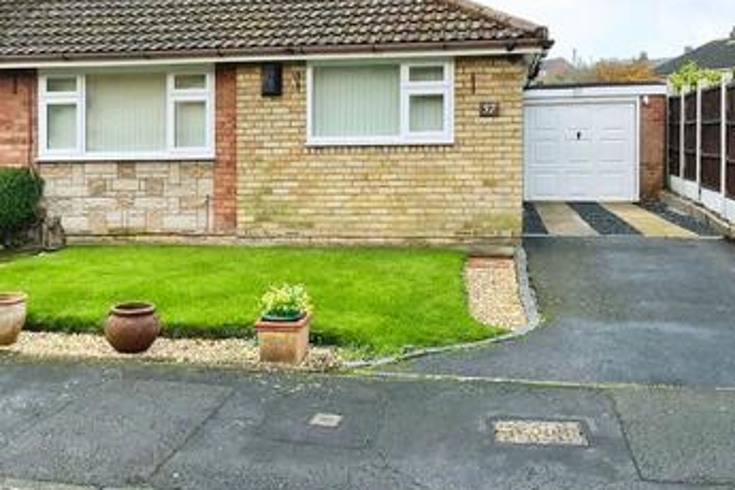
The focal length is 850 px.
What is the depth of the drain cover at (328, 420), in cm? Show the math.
Endpoints: (310, 419), (341, 421)
True size ≈ 19.6 cm
Apparent size = √((341 - 310)² + (421 - 419)²) = 31 px
Distance from the camera = focal length · true size / apparent size = 850 · 19.6 / 31 = 537.4 cm
